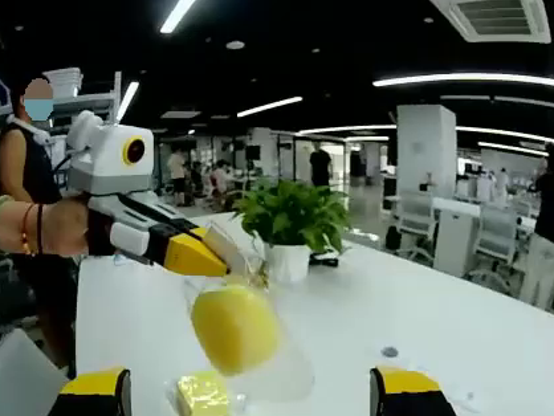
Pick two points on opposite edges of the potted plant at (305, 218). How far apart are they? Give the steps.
Physical span: about 27.1 cm
Edges: (264, 241), (341, 200)
Span in pixels = sqrt((341 - 264)^2 + (241 - 200)^2) = 87 px
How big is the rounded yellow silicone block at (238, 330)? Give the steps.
Physical span: about 6.7 cm
Edges: (220, 288), (254, 366)
Span in pixels = sqrt((254 - 220)^2 + (366 - 288)^2) = 85 px
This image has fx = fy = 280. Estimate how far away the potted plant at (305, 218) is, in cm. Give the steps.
Distance = focal length * physical span / span in pixels = 280 * 27.1 / 87 = 87.2 cm
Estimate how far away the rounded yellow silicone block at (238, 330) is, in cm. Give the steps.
Distance = focal length * physical span / span in pixels = 280 * 6.7 / 85 = 22.1 cm
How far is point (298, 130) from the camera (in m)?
5.871
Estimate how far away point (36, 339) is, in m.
1.532
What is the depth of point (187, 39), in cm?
261.3
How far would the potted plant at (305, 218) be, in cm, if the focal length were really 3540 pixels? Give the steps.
Distance = focal length * physical span / span in pixels = 3540 * 27.1 / 87 = 1102.7 cm
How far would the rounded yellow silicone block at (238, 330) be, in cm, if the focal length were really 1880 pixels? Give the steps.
Distance = focal length * physical span / span in pixels = 1880 * 6.7 / 85 = 148.2 cm
